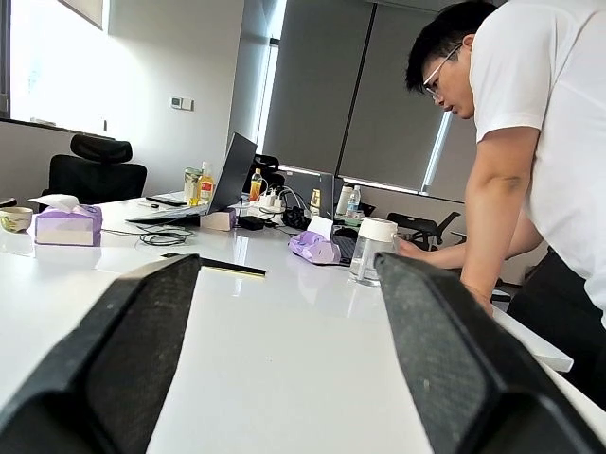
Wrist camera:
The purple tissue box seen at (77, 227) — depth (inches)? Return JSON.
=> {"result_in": 22.0}
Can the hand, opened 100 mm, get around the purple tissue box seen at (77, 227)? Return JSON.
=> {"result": true}
